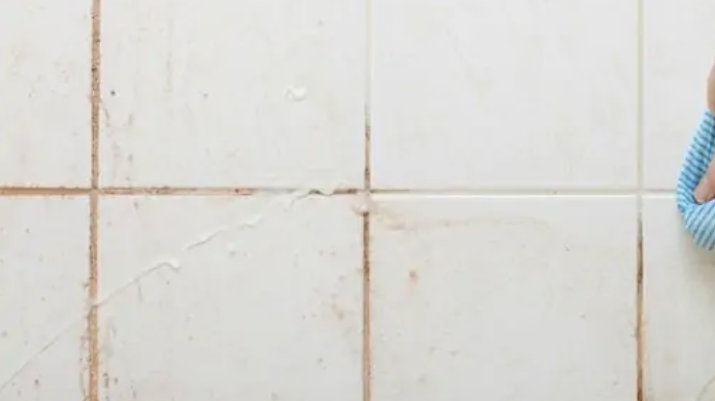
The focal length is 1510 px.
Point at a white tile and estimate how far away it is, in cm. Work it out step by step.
Position in the image: (504, 57)
Edges: (374, 112), (636, 1)
Size in pixels = √((636 − 374)² + (112 − 1)²) = 285 px
True size ≈ 15.9 cm
Depth = focal length × true size ÷ size in pixels = 1510 × 15.9 ÷ 285 = 84.2 cm
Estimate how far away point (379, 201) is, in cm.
84.3
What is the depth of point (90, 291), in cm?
84.4
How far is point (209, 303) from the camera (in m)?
0.843
